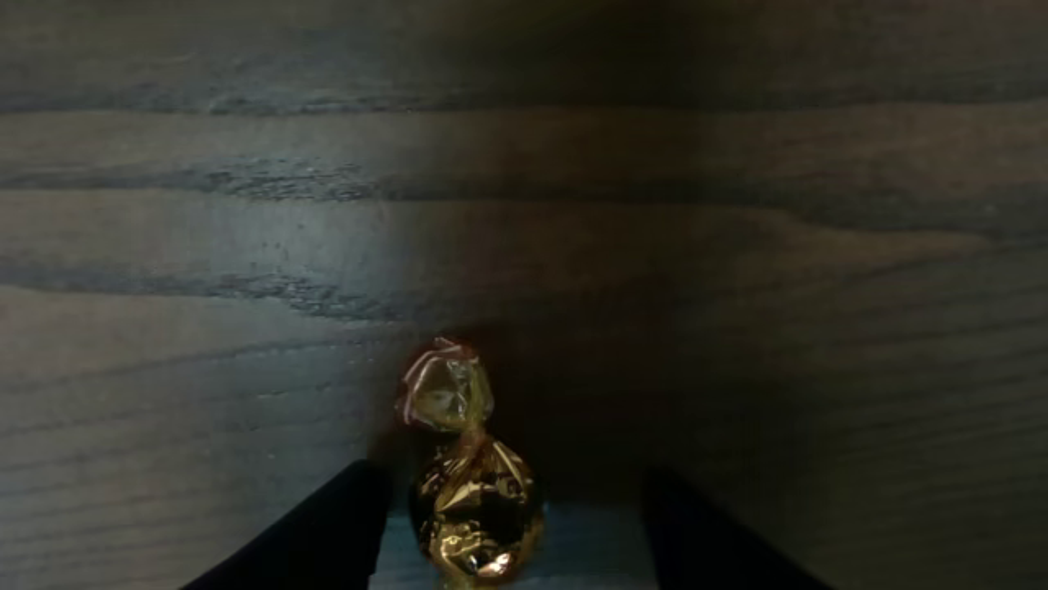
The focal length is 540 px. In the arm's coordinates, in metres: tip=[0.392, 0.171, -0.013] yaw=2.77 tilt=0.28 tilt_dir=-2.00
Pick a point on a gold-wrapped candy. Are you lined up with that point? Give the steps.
Gold-wrapped candy: at (475, 490)
Going straight down, the gripper lands at: (522, 464)
Error right in the image ≈ -0.008 m
Error up in the image ≈ 0.006 m, ignoring height (the point only appears below the landing spot because of the viewpoint)
Image right, in the arm's axes = (cos(yaw), sin(yaw)) = (cos(2.77), sin(2.77)) = (-0.932, 0.363)
Image up, in the arm's axes = (-sin(yaw), cos(yaw)) = (-0.363, -0.932)
Move = error right * image right + error up * image up = -0.008 * (-0.932, 0.363) + 0.006 * (-0.363, -0.932) = (0.005, -0.008) m
Goal = tip + move = (0.392, 0.171) + (0.005, -0.008) = (0.397, 0.163) m
Length of the move = sqrt(0.005^2 + (-0.008)^2) = 0.009 m
Lined up (within 0.02 m)? 0.009 < 0.02, so yes
